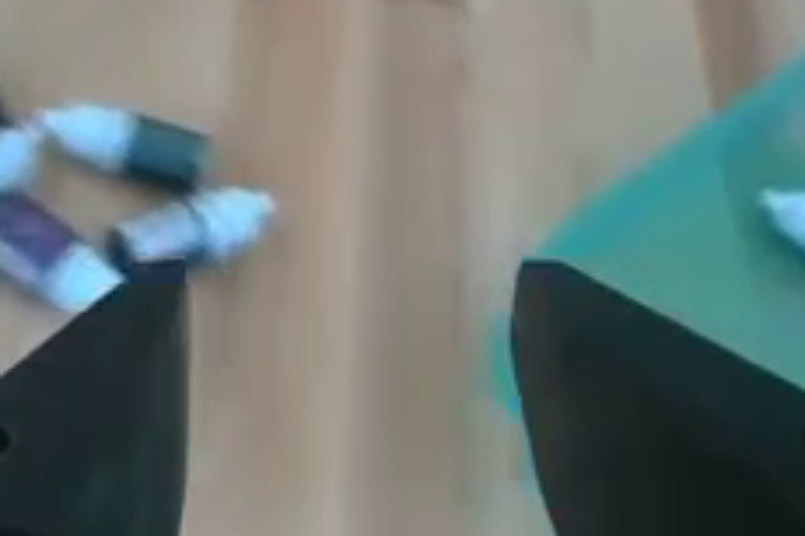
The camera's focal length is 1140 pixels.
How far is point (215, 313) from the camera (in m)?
0.311
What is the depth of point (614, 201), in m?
0.277
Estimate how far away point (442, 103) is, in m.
0.373
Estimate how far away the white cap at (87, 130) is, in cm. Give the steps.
Physical size ≈ 2.5 cm
Edges: (44, 114), (126, 145)
Apparent size = √((126 − 44)² + (145 − 114)²) = 88 px
Distance = focal length × physical size / apparent size = 1140 × 2.5 / 88 = 32.4 cm
